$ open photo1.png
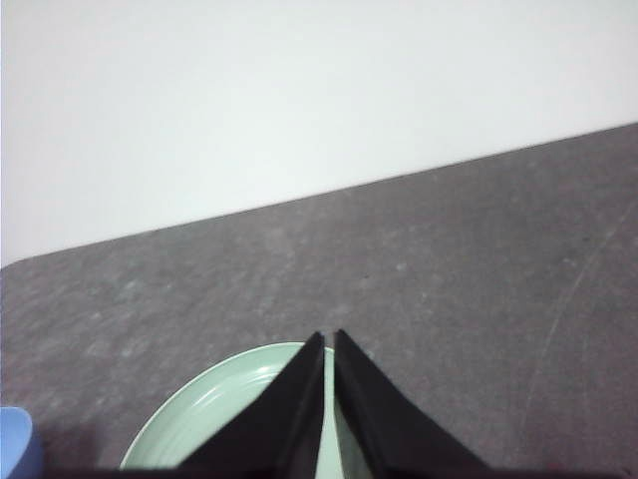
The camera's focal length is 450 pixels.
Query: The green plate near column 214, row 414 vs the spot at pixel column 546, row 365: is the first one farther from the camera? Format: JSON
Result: {"result": true}
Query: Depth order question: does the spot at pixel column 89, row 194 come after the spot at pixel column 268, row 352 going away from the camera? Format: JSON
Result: {"result": true}
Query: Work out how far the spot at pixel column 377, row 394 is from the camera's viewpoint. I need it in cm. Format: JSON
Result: {"result_cm": 8.6}
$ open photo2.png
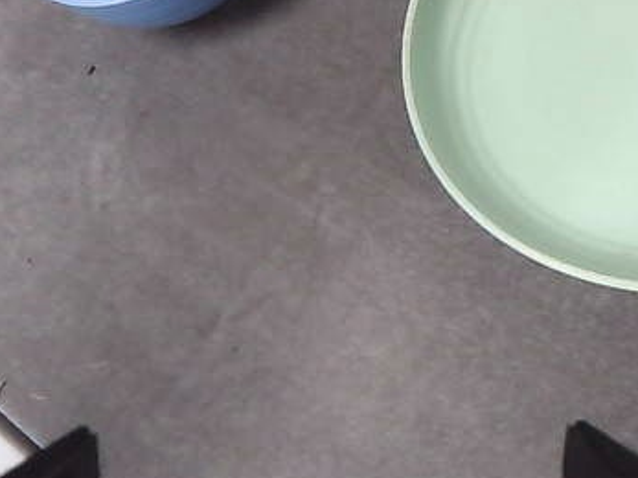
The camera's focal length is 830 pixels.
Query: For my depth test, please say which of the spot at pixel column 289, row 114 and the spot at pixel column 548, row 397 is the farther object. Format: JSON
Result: {"result": "spot at pixel column 289, row 114"}
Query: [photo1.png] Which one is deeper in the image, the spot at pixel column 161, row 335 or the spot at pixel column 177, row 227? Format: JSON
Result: {"result": "spot at pixel column 177, row 227"}
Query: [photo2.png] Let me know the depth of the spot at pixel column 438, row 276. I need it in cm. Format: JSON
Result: {"result_cm": 31.4}
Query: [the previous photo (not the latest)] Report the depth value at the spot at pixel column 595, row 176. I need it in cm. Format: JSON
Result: {"result_cm": 55.1}
